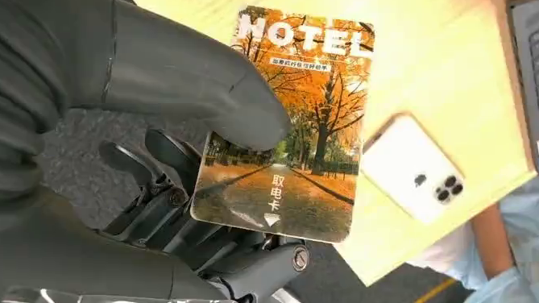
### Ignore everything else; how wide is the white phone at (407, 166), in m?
0.082m

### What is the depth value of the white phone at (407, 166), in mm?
426mm

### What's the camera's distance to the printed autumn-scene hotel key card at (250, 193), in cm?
12.1cm

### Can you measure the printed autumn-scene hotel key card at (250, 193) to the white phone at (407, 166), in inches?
13.7in

